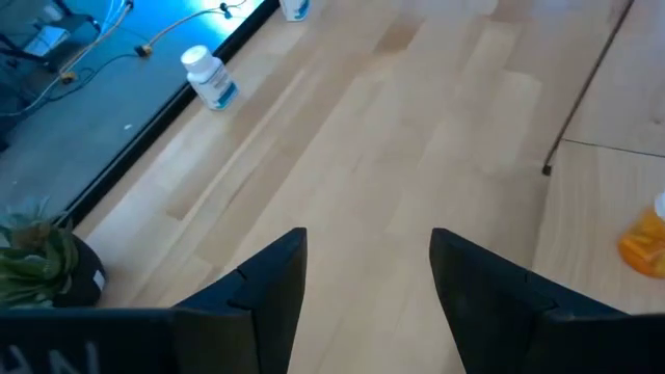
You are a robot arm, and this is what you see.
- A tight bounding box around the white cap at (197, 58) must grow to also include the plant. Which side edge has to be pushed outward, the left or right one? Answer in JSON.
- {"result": "left"}
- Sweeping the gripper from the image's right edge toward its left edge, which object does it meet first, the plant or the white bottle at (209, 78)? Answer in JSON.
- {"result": "the white bottle"}
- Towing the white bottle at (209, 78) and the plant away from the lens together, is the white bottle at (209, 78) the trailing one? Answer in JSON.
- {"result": "no"}
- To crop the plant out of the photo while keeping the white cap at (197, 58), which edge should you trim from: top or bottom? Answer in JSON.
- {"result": "bottom"}
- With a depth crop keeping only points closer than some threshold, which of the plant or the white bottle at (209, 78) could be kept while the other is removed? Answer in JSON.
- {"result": "the plant"}
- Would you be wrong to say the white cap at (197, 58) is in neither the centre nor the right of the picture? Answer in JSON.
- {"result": "no"}
